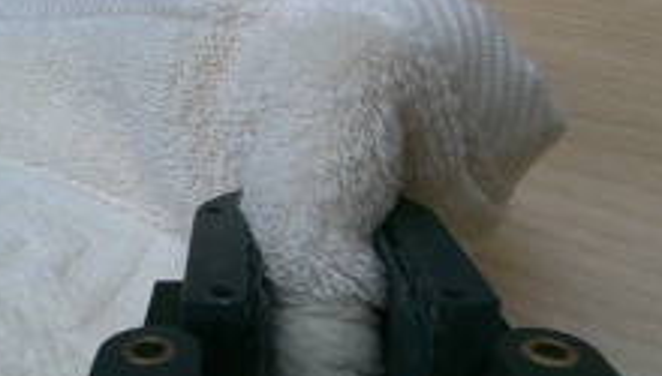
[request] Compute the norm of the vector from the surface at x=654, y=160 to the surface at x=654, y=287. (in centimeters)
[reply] around 3.3 centimetres
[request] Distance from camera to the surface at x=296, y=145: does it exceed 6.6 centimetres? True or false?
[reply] true
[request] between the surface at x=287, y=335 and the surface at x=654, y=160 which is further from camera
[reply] the surface at x=654, y=160
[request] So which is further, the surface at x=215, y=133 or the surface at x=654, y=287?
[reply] the surface at x=654, y=287
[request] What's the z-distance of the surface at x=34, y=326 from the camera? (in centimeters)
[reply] around 8.9 centimetres
